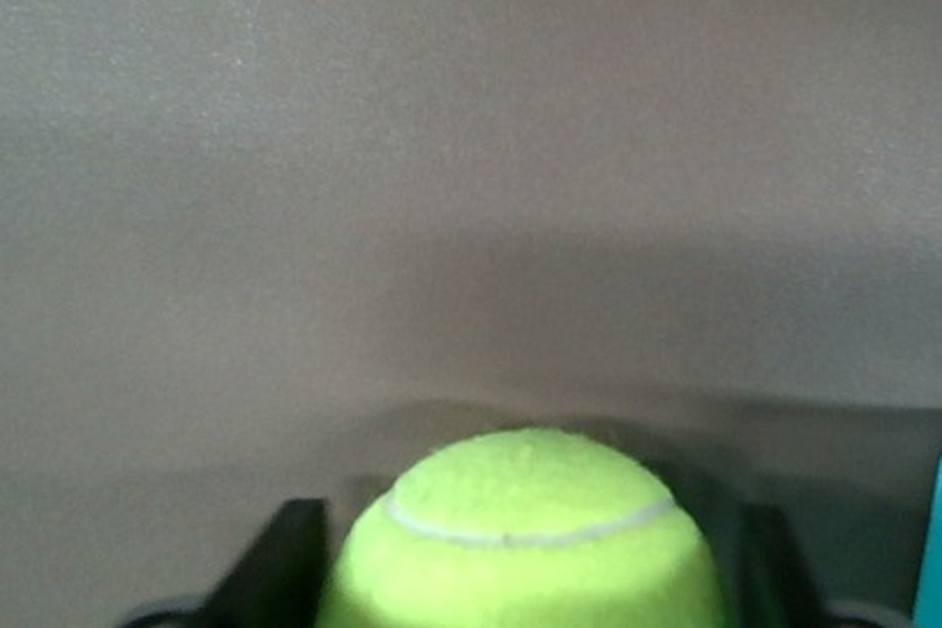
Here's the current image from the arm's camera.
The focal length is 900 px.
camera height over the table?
approx. 168mm
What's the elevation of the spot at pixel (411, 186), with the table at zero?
approx. 0mm
